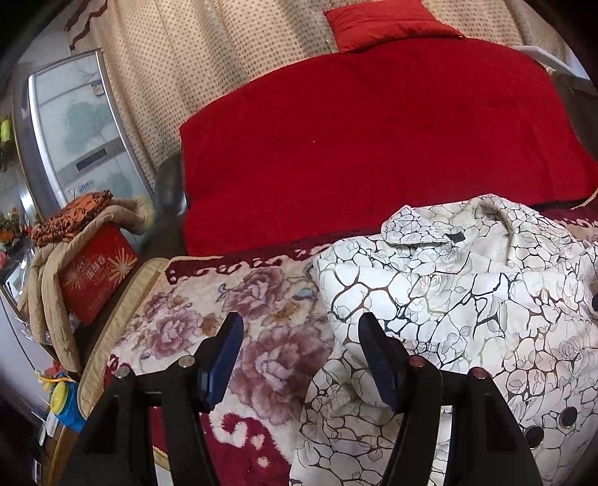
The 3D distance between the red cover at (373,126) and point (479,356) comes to five hundred twenty millimetres.
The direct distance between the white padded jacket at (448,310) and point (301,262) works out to two hundred seventy-eight millimetres.
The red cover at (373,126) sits four hundred seventy millimetres from the camera.
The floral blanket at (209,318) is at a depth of three hundred seventy-nine millimetres.
